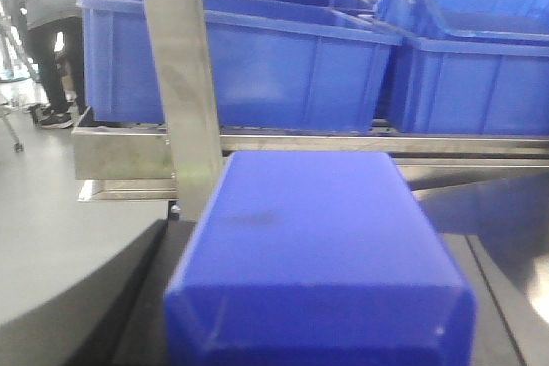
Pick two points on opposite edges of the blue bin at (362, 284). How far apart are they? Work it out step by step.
Actual size ~ 4.1 cm
Opposite edges: (169, 284), (468, 284)
Apparent size = 468 - 169 = 299 px
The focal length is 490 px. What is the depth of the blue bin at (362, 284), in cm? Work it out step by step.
Distance from the camera = focal length * actual size / apparent size = 490 * 4.1 / 299 = 6.7 cm
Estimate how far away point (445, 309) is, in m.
0.07
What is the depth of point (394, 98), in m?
0.86
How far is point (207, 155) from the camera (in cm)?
65.6
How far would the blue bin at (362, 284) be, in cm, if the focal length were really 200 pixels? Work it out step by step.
Distance from the camera = focal length * actual size / apparent size = 200 * 4.1 / 299 = 2.7 cm
